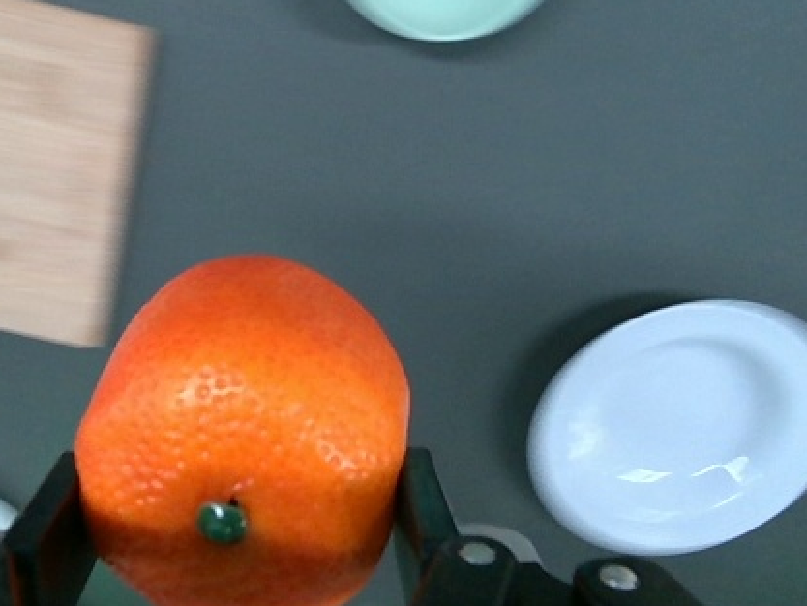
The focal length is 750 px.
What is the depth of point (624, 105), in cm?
50.2
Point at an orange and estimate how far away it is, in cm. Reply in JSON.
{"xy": [242, 432], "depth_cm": 13.0}
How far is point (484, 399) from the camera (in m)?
0.582
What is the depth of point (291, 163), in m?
0.522
